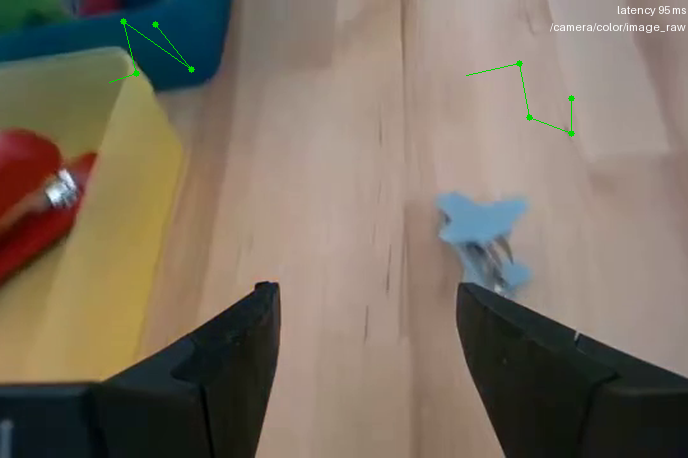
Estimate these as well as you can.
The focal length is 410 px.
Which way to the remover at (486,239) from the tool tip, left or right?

right

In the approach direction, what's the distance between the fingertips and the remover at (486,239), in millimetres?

52 mm

